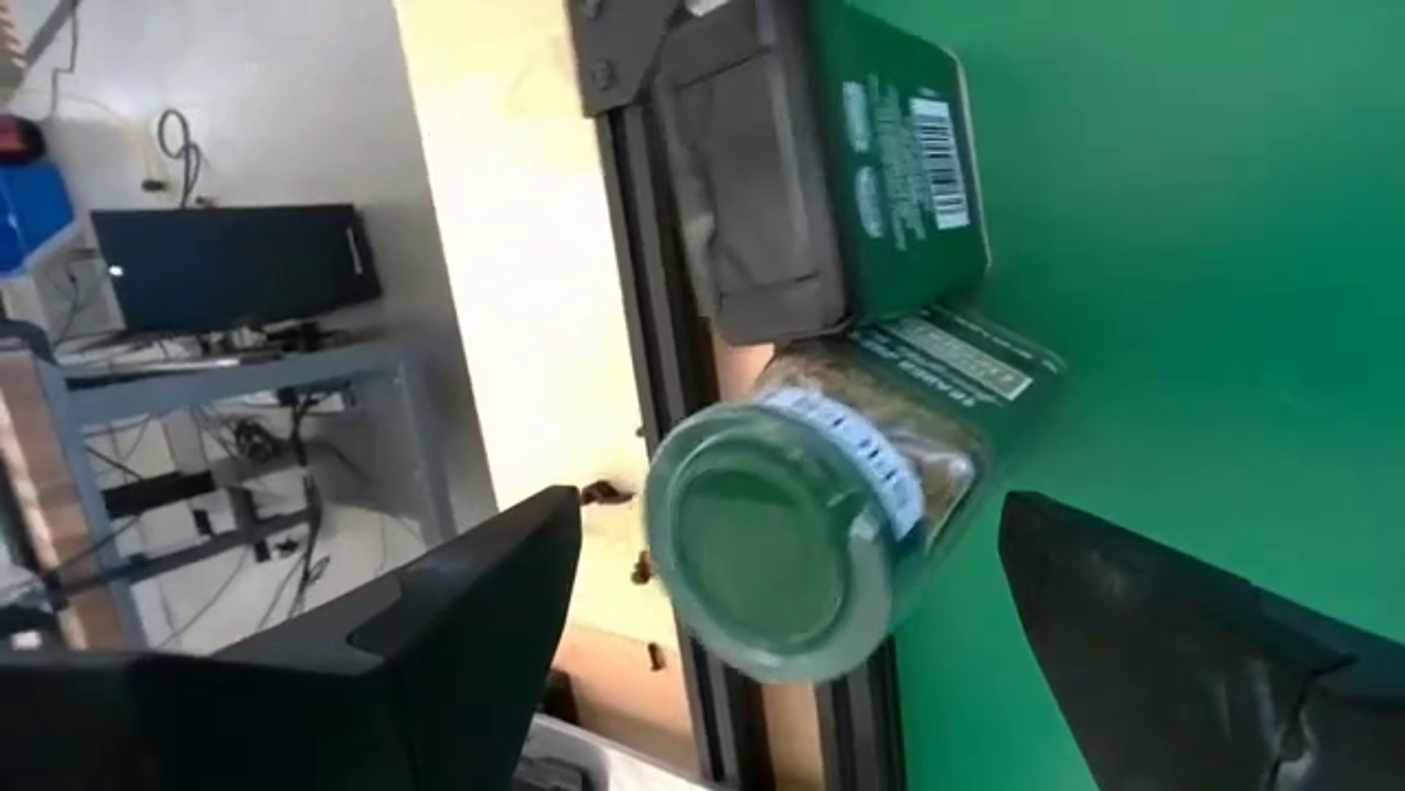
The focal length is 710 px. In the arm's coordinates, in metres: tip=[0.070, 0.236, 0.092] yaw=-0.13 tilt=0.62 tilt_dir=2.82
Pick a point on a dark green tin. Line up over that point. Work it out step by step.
Dark green tin: pixel (881, 143)
Spot straight below the gripper: (774, 528)
Gap right in the image ≈ -0.005 m, ignoring height (the point only appears right of the landing spot because of the viewpoint)
Gap up in the image ≈ 0.061 m
Image right, in the arm's axes = (cos(yaw), sin(yaw)) = (cos(-0.13), sin(-0.13)) = (0.992, -0.130)
Image up, in the arm's axes = (-sin(yaw), cos(yaw)) = (0.130, 0.992)
Move = gap right × image right + gap up × image up = -0.005 × (0.992, -0.130) + 0.061 × (0.130, 0.992) = (0.003, 0.061) m
Target = tip + move = (0.070, 0.236) + (0.003, 0.061) = (0.073, 0.297) m
Distance to move = √(0.003² + 0.061²) = 0.061 m
Lined up before the move (within 0.02 m)? 0.061 ≥ 0.02, so no
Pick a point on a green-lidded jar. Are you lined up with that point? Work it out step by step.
Green-lidded jar: pixel (824, 517)
Spot straight below the gripper: (774, 528)
Gap right in the image ≈ 0.010 m
Gap up in the image ≈ 0.006 m
Image right, in the arm's axes = (cos(yaw), sin(yaw)) = (cos(-0.13), sin(-0.13)) = (0.992, -0.130)
Image up, in the arm's axes = (-sin(yaw), cos(yaw)) = (0.130, 0.992)
Move = gap right × image right + gap up × image up = 0.010 × (0.992, -0.130) + 0.006 × (0.130, 0.992) = (0.011, 0.005) m
Target = tip + move = (0.070, 0.236) + (0.011, 0.005) = (0.081, 0.241) m
Distance to move = √(0.011² + 0.005²) = 0.012 m
Lined up (within 0.02 m)? 0.012 < 0.02, so yes
